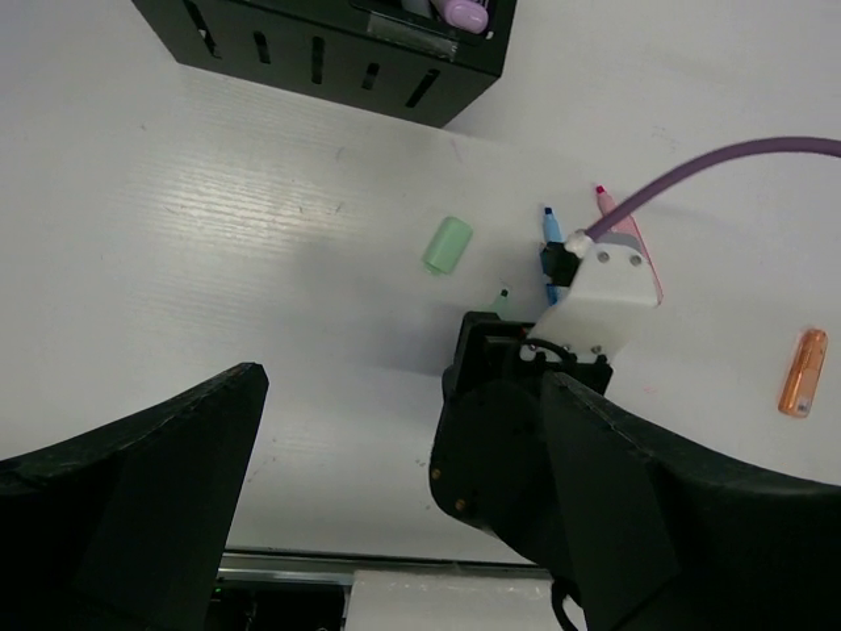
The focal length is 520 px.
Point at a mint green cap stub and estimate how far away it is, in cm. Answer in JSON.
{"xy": [451, 239], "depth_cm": 39.1}
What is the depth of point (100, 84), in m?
0.339
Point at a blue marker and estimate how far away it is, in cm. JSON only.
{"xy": [549, 224], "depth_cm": 41.0}
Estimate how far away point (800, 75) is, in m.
0.447
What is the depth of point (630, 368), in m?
0.451
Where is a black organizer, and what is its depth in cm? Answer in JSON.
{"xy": [372, 55], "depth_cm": 26.9}
